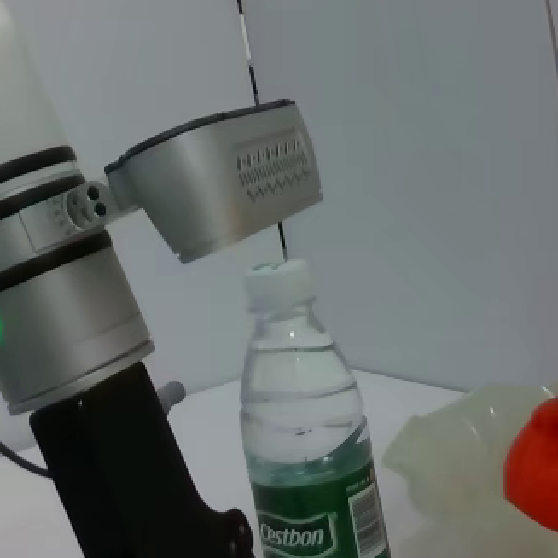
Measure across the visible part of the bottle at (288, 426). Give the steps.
True size ≈ 5.9 cm
Opposite edges: (240, 435), (363, 413)
Apparent size = √((363 - 240)² + (435 - 413)²) = 125 px
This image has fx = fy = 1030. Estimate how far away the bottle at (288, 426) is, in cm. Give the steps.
Depth = focal length · true size / apparent size = 1030 · 5.9 / 125 = 48.6 cm
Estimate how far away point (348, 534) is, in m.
0.47
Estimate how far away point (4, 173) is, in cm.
38.6
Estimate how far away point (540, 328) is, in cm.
76.5
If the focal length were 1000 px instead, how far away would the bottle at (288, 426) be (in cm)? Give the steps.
Depth = focal length · true size / apparent size = 1000 · 5.9 / 125 = 47.2 cm
